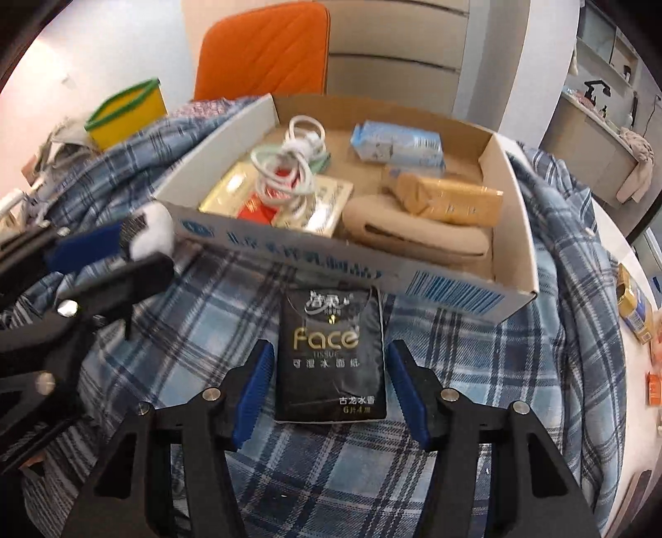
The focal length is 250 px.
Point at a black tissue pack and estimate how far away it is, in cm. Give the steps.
Location: (329, 366)
Opposite edges: (278, 356), (383, 355)
Size in pixels = √((383 − 278)² + (356 − 355)²) = 105 px
True size ≈ 4.6 cm
Distance from the camera = focal length × true size ÷ size in pixels = 250 × 4.6 ÷ 105 = 11.0 cm
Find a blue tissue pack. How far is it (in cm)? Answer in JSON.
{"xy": [377, 142], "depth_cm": 18.5}
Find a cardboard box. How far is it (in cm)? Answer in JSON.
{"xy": [497, 286], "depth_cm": 9.8}
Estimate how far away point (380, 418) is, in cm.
9.2
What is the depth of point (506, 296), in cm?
10.1
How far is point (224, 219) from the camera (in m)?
0.12
